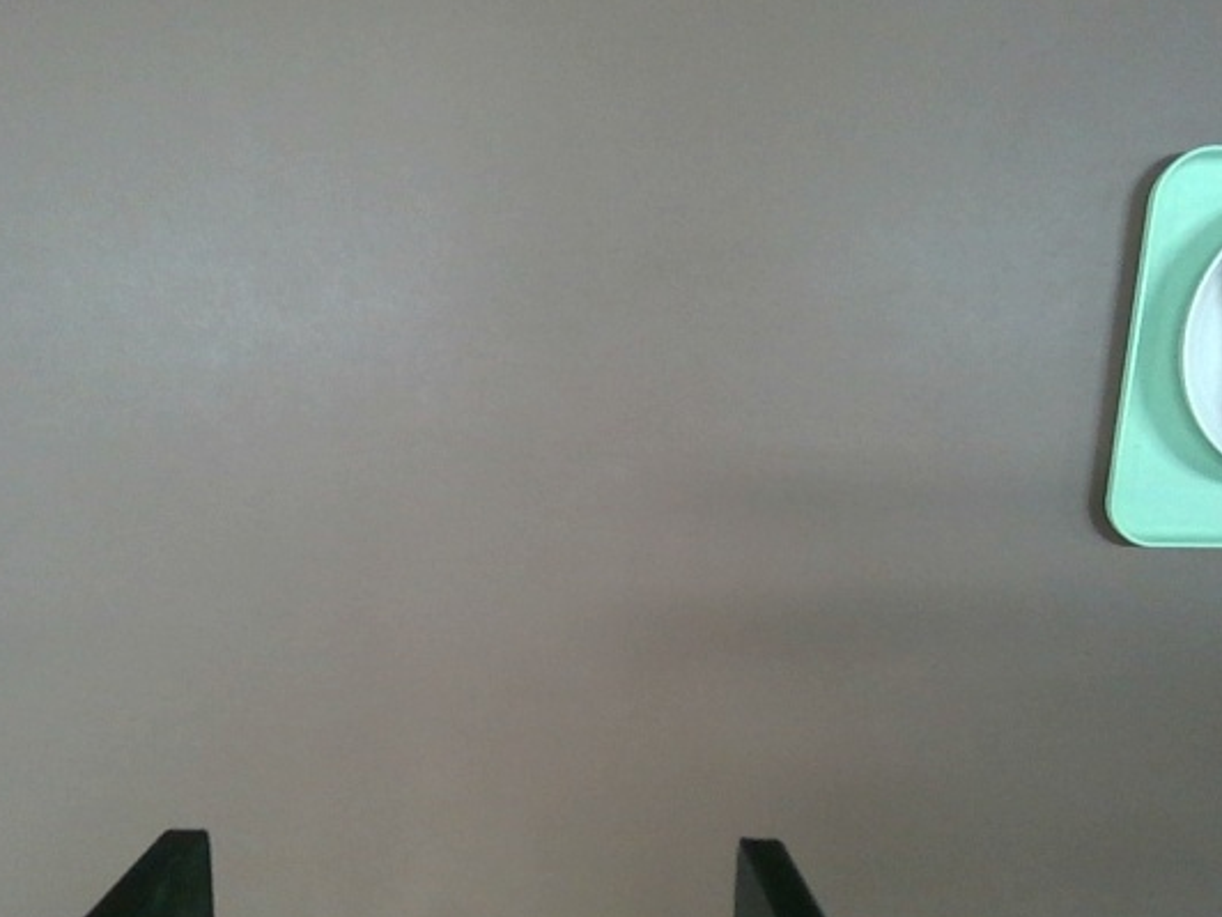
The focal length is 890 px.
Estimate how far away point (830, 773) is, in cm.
66.9
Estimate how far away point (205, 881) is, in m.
0.148
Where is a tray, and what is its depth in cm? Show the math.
Pixel: (1174, 495)
Endpoints: (1182, 157), (1182, 545)
Size in pixels = 545 − 157 = 388 px
Physical size ≈ 26.2 cm
Distance = focal length × physical size ÷ size in pixels = 890 × 26.2 ÷ 388 = 60.1 cm
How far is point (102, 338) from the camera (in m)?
0.613
